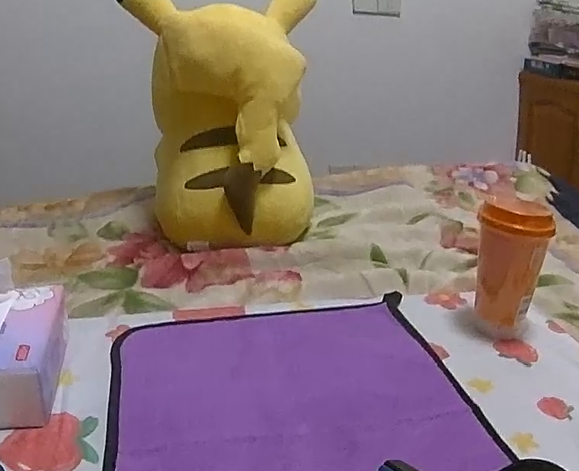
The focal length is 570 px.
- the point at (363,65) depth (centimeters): 185
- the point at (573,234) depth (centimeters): 95
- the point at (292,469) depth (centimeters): 36
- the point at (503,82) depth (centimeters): 198
